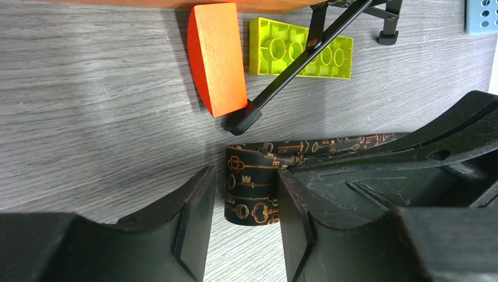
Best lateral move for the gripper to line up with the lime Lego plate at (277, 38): right.
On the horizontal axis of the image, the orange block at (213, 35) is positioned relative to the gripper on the left.
